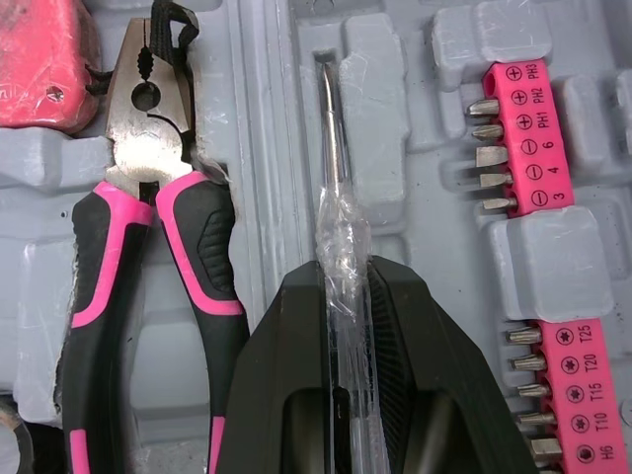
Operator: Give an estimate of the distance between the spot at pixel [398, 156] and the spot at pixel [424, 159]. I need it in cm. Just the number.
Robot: 1.1
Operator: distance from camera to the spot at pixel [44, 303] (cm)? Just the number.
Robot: 11.9
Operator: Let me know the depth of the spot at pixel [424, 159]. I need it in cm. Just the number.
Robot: 12.2
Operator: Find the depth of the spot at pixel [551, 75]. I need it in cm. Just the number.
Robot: 12.4
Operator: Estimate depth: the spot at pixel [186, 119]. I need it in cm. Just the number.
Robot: 12.2
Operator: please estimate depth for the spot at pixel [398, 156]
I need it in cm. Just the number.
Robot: 11.6
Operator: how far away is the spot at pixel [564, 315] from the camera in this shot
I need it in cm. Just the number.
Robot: 10.7
